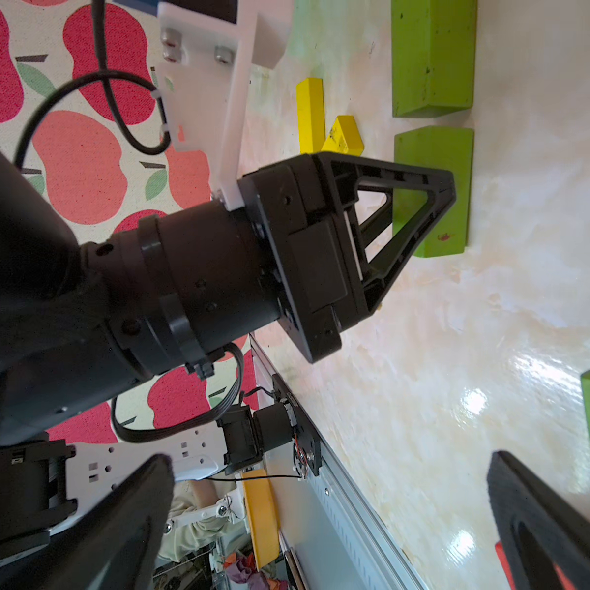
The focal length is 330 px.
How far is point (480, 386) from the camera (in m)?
0.196
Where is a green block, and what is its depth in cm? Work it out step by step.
Position in the image: (433, 25)
Edge pixels: (392, 58), (474, 58)
Size in pixels = 474 - 392 = 82 px
Actual size ≈ 4.0 cm
Depth = focal length × actual size / size in pixels = 330 × 4.0 / 82 = 16.1 cm
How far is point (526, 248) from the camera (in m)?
0.157
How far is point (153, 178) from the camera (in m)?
0.667
